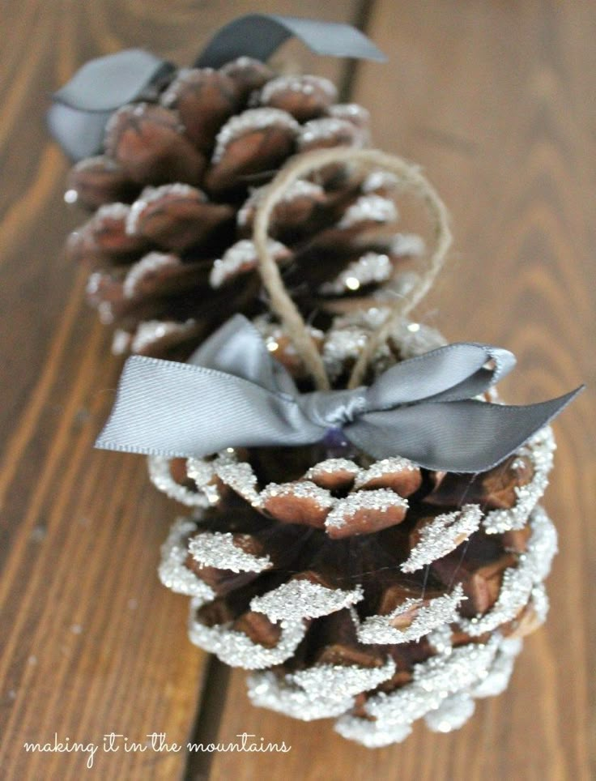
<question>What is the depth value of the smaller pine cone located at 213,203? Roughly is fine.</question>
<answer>24 cm</answer>
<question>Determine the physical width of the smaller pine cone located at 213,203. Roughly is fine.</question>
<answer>7 cm</answer>
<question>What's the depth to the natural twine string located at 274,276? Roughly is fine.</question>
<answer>22 cm</answer>
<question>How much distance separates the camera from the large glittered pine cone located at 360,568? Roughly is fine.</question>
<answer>20 cm</answer>
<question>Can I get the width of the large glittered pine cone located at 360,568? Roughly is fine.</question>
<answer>8 cm</answer>
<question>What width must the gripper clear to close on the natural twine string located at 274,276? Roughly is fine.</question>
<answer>4 cm</answer>
